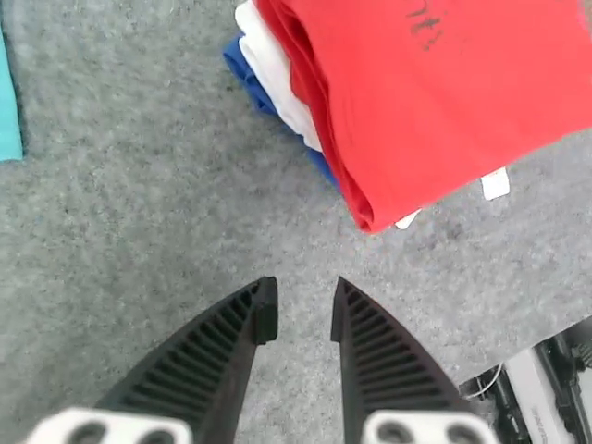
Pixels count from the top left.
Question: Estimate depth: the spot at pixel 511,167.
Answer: approximately 29.0 cm

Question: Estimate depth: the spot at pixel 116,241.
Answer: approximately 23.0 cm

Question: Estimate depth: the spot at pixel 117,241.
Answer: approximately 23.0 cm

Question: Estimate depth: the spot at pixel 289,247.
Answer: approximately 25.5 cm

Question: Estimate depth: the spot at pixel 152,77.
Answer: approximately 23.1 cm

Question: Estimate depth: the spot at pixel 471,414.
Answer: approximately 7.7 cm

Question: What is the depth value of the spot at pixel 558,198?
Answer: approximately 30.1 cm

